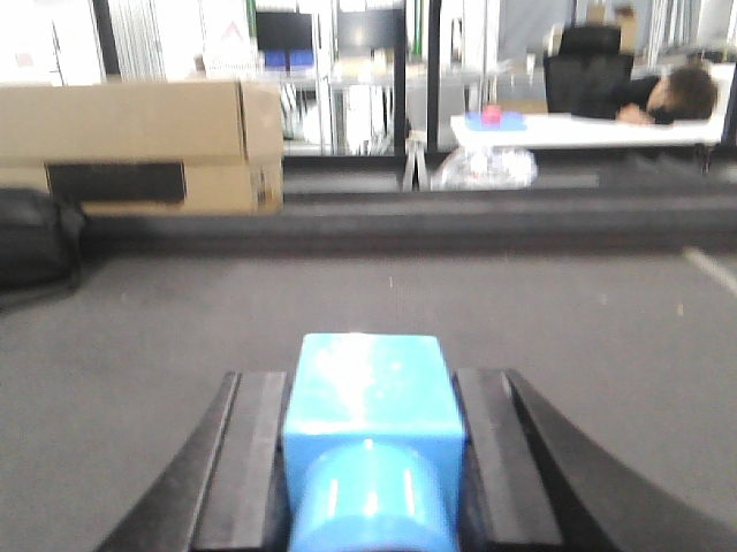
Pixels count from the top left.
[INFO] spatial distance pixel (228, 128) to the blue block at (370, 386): 88.6 cm
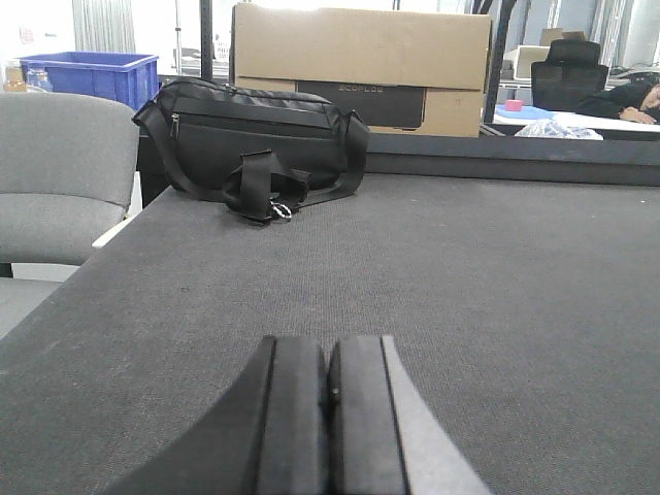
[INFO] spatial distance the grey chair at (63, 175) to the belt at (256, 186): 73.8 cm
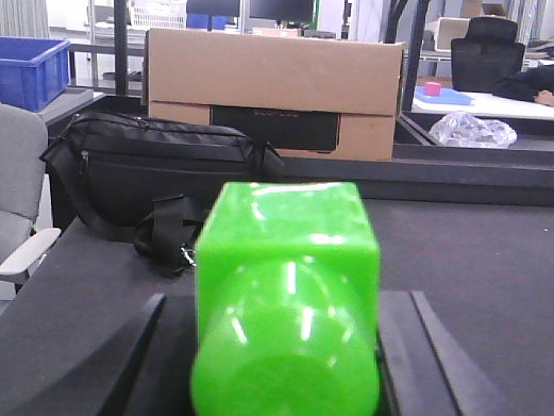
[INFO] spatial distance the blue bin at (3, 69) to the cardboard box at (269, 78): 87.5 cm
